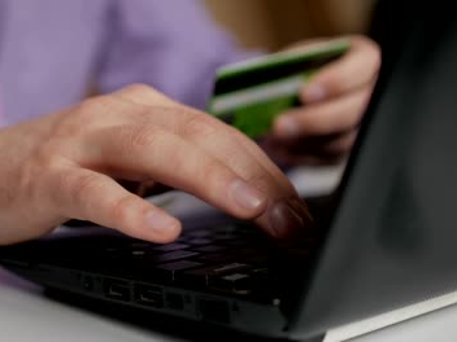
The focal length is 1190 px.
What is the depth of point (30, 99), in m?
0.81
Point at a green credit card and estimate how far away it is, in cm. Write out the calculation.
Pixel: (268, 86)
Endpoints: (214, 115), (347, 39)
Apparent size = √((347 − 214)² + (115 − 39)²) = 153 px
Actual size ≈ 8.2 cm
Depth = focal length × actual size / apparent size = 1190 × 8.2 / 153 = 63.8 cm
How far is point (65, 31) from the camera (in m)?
0.84
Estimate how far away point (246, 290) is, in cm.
37.1
